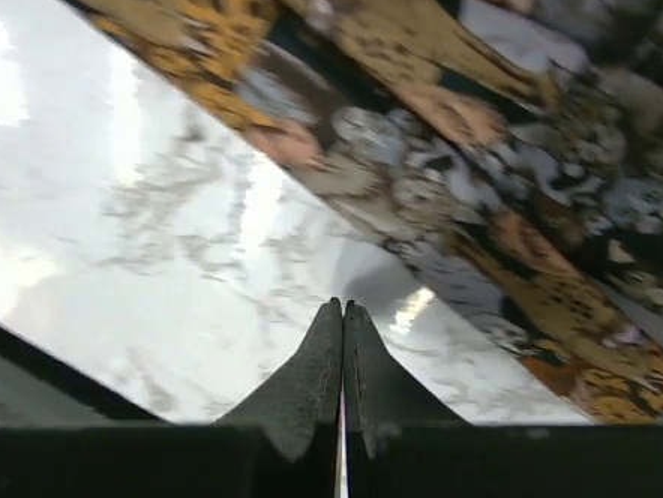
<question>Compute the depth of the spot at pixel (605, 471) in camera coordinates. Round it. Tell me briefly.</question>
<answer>Somewhere near 3cm.</answer>
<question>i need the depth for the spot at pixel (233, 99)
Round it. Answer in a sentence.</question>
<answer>The camera is 11cm from the spot at pixel (233, 99).</answer>
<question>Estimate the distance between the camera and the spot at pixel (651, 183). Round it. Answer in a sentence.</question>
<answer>It's 9cm away.</answer>
